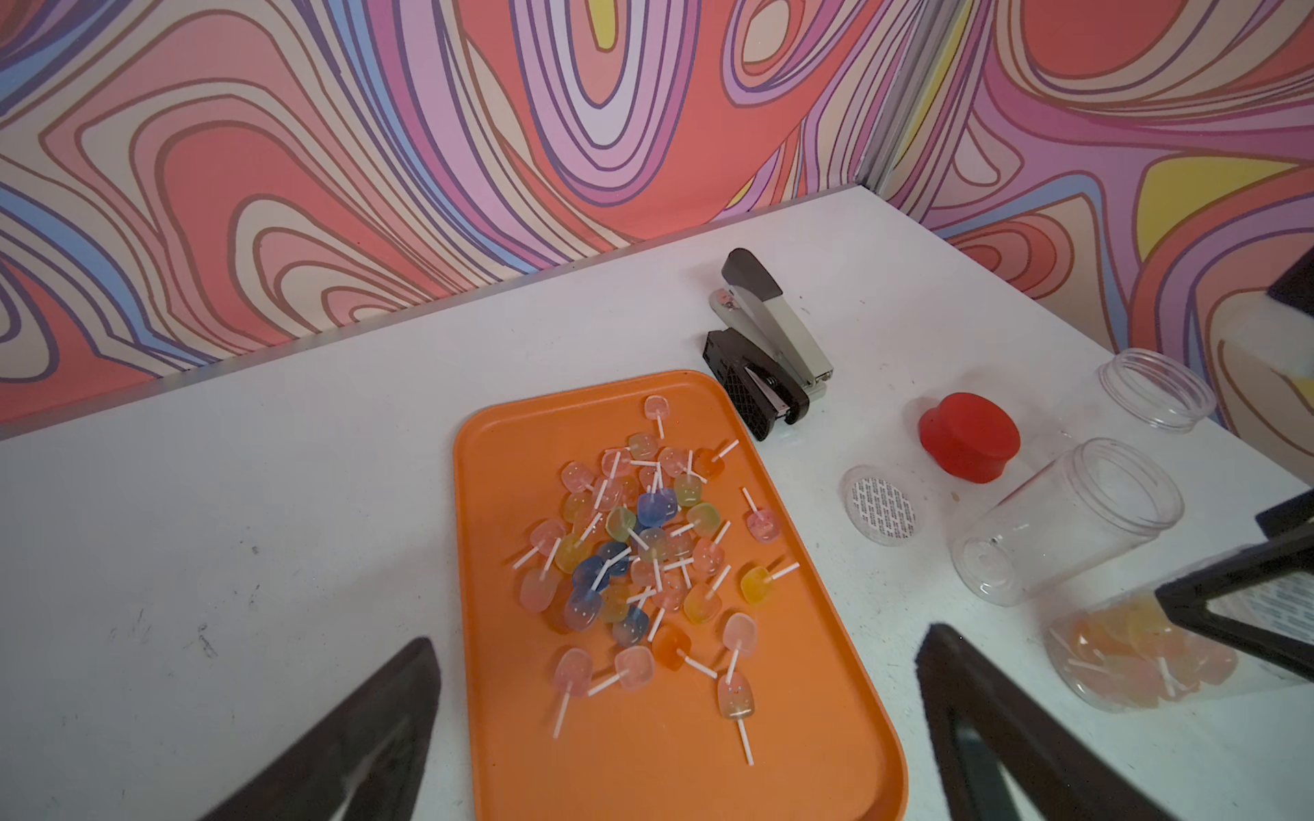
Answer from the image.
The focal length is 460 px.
Question: If a vertical line swept across the image from right to left, which would it hit last: the stapler or the red lid?
A: the stapler
B: the red lid
Answer: A: the stapler

Question: Where should a robot be, left or right of the jar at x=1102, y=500, to push it away from the side edge of the picture it's nearest?
A: left
B: right
Answer: B: right

Question: If y grows downward from the top of the photo, does the jar have a bigger y than the stapler?
A: no
B: yes
Answer: B: yes

Question: To narrow the gap between the jar and the stapler by nudging only the stapler, which side of the stapler do you touch, left or right, in the camera's view?
A: left
B: right
Answer: A: left

Question: If objects were handed over in order from the top of the image to the bottom, which of the stapler or the jar would be handed over first?
A: the jar
B: the stapler
Answer: B: the stapler

